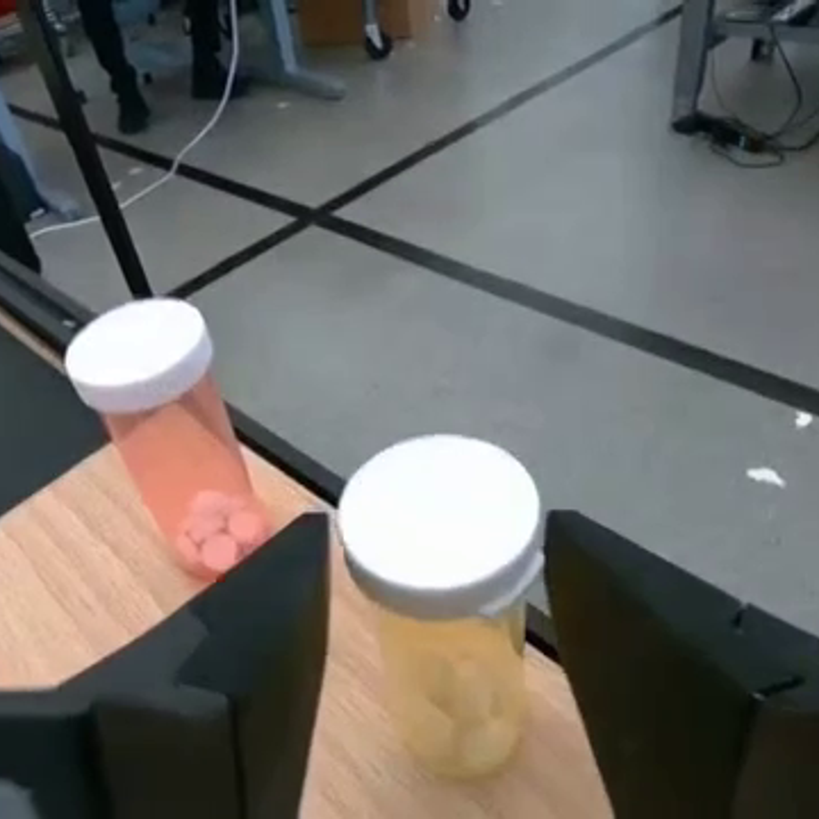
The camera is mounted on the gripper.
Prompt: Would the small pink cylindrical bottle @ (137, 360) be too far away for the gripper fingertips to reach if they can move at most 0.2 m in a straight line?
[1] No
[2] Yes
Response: [1]

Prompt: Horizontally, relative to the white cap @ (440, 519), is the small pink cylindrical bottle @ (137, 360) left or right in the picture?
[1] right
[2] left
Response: [2]

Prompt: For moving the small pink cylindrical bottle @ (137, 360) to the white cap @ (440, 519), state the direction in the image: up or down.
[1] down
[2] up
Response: [1]

